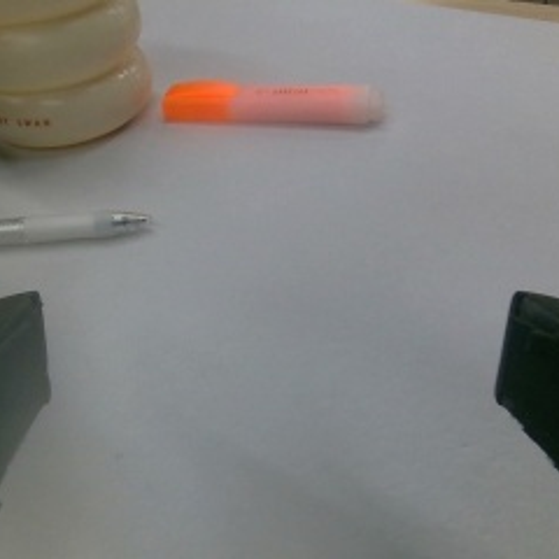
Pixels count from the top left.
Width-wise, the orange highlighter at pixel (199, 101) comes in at 0.021 m.
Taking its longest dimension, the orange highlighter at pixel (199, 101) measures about 0.118 m.
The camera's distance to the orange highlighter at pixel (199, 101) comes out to 0.279 m.
